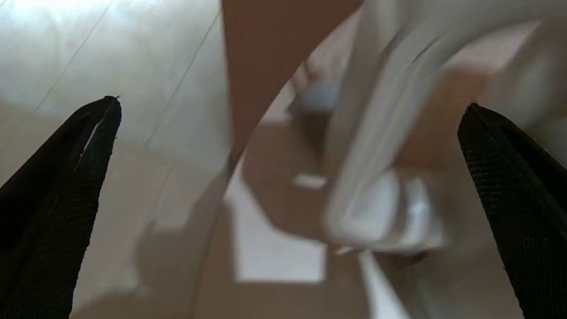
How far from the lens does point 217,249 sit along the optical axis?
0.247 m

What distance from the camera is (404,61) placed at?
4.88 inches

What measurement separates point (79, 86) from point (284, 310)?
1142 mm

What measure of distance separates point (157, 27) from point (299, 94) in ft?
3.750

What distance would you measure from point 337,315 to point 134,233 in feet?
2.925

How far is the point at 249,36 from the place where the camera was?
2.094 feet

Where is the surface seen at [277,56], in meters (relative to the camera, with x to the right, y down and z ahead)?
(-0.009, -0.148, 0.664)

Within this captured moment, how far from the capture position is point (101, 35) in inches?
50.42

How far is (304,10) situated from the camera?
0.559 meters

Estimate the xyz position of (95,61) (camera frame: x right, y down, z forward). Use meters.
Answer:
(-0.519, -0.272, 1.239)

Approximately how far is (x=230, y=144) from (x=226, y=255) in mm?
916

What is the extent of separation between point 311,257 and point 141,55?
3.746ft

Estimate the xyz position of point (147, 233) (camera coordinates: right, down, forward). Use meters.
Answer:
(-0.309, 0.167, 1.045)

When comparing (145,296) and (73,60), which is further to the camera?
(73,60)

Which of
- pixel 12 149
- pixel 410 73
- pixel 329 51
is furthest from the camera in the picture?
pixel 12 149

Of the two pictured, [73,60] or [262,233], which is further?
[73,60]

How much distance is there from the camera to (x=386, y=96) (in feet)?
0.440

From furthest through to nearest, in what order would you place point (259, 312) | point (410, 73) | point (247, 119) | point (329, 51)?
point (247, 119)
point (329, 51)
point (259, 312)
point (410, 73)

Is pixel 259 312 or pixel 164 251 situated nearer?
pixel 259 312

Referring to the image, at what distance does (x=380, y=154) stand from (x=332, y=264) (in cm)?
10.8

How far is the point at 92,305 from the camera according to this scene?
972mm

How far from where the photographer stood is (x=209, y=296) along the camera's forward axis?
0.774 ft

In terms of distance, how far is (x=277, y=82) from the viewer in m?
0.723
